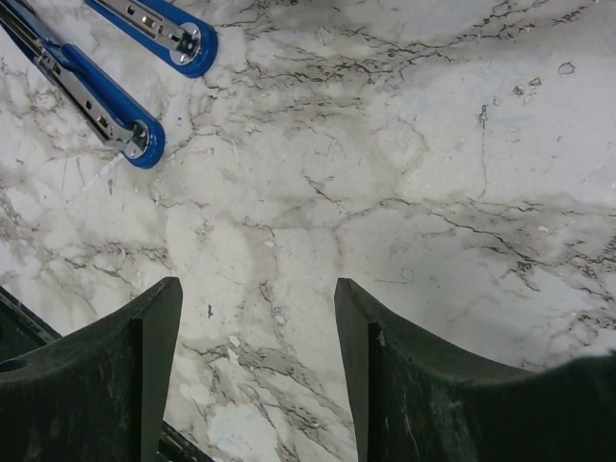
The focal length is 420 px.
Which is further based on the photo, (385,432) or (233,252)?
(233,252)

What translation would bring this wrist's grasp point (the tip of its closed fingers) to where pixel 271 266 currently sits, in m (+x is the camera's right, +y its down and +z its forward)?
(-0.005, 0.001, 0.104)

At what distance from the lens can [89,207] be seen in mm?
332

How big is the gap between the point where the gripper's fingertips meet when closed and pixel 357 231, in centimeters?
9.3

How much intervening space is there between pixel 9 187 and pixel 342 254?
0.36 metres

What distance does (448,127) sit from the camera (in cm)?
20.8

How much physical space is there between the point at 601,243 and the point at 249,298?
0.18m

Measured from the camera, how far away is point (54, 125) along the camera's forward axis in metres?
0.36

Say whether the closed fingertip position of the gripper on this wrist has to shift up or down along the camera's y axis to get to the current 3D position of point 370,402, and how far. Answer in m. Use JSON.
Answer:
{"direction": "down", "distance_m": 0.020}

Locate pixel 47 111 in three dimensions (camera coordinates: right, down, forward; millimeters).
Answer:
(-238, -110, 362)

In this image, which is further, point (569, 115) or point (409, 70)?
point (409, 70)

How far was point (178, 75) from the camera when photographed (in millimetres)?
289

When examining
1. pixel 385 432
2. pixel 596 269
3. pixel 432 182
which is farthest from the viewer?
pixel 432 182

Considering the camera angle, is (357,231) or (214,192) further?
(214,192)

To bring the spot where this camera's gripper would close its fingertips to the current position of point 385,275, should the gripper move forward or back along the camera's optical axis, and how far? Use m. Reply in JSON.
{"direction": "forward", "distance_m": 0.073}

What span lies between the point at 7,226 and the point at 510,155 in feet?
1.44

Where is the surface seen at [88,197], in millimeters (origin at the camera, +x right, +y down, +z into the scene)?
(-184, -28, 334)

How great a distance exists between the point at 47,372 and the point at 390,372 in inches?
2.35

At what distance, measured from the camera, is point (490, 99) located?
0.656 ft

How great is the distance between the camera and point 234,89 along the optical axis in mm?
266

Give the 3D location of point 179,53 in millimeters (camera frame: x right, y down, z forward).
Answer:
(-86, -119, 273)

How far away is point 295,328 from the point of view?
0.801ft

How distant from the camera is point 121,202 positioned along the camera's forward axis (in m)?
0.32

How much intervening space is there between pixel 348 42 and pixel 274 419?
222 mm

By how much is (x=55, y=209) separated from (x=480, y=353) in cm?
35.1

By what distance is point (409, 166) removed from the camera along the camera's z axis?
0.22 m

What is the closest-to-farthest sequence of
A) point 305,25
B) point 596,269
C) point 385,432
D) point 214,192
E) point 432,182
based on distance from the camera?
point 385,432, point 596,269, point 432,182, point 305,25, point 214,192
